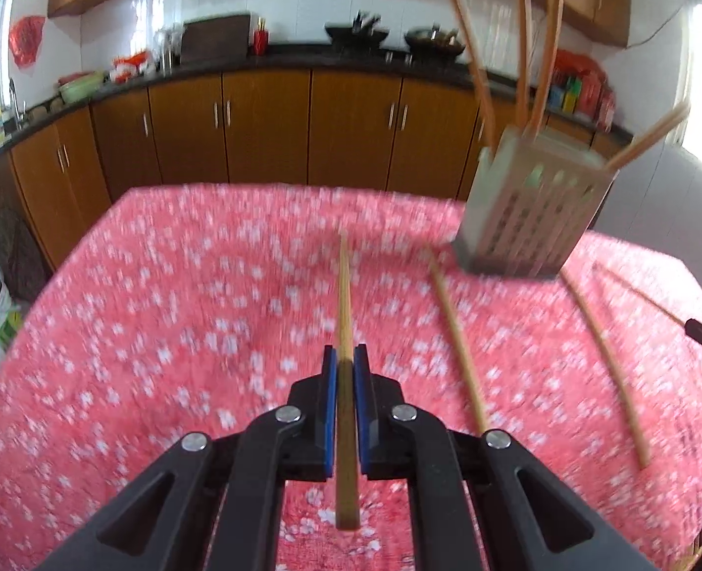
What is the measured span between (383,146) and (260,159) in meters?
0.568

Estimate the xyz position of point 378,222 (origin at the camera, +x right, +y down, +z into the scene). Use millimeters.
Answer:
(31, -69, 331)

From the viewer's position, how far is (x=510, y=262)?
27.5 centimetres

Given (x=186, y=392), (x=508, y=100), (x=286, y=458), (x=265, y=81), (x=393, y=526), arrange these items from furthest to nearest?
(x=508, y=100) → (x=265, y=81) → (x=186, y=392) → (x=393, y=526) → (x=286, y=458)

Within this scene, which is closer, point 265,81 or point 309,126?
point 265,81

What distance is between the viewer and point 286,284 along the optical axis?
0.814 feet

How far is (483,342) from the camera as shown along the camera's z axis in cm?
22.4

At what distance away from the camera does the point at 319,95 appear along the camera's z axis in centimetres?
109.2

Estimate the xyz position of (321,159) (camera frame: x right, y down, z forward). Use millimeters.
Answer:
(-133, -573, 1306)

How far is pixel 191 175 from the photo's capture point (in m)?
1.279

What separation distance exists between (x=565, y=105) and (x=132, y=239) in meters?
2.260

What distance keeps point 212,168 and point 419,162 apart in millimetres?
987

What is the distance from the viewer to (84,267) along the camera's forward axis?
9.12 inches

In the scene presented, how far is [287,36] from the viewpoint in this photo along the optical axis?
1.269 meters

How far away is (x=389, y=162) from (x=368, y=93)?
13.63 inches

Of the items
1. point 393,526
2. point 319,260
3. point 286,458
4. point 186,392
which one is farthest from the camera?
point 319,260

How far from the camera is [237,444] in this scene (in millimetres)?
68

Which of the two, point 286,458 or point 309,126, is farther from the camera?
point 309,126

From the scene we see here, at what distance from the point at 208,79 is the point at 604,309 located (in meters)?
1.457

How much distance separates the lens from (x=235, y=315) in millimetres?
219

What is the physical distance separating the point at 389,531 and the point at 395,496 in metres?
0.022

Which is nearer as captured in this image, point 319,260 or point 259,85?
point 319,260

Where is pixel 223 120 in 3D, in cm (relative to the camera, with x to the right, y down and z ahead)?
(-55.9, -72.6, 111.4)
